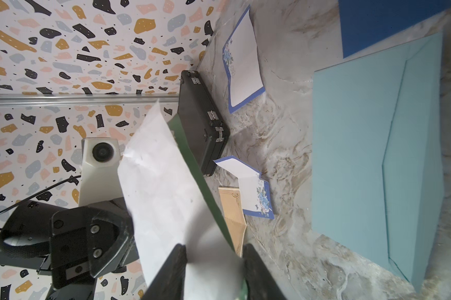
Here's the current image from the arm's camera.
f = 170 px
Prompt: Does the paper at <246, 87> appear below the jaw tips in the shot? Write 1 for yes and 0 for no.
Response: 0.

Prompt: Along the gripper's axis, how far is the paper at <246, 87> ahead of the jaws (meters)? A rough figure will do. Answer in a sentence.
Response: Looking down the gripper's axis, the fingertips are behind the paper at <246, 87> by 0.33 meters.

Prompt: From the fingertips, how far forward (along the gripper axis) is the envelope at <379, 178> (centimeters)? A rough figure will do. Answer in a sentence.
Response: Ignoring sideways offset, the envelope at <379, 178> is ahead of the fingertips along the gripper's axis by 10 centimeters.

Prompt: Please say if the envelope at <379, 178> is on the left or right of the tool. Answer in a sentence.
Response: From the hand's current position, the envelope at <379, 178> is to the right.

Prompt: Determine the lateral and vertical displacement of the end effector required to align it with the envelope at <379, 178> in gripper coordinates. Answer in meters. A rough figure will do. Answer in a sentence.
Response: The gripper should go 0.18 meters to the right and 0.02 meters down.

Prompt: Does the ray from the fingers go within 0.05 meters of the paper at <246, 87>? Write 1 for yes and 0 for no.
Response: 0

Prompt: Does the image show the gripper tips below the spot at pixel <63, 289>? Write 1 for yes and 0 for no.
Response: 0.

